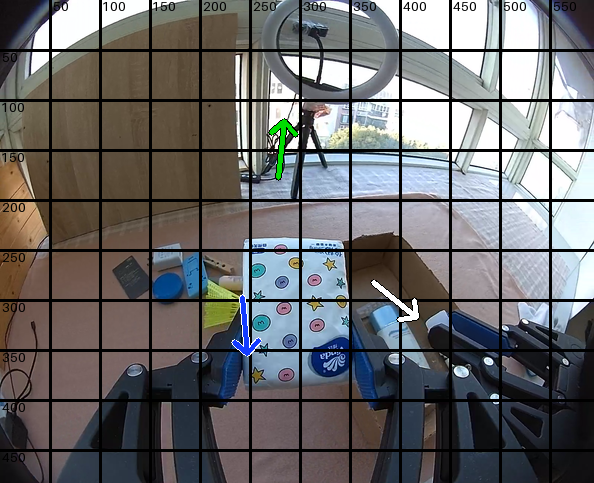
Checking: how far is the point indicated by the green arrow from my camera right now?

I'd estimate 49.6 centimeters.

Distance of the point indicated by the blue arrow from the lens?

The depth is 9.0 centimeters.

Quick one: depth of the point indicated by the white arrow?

Estimated at 29.8 centimeters.

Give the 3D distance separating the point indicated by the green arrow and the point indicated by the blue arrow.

Roughly 54.7 centimeters.

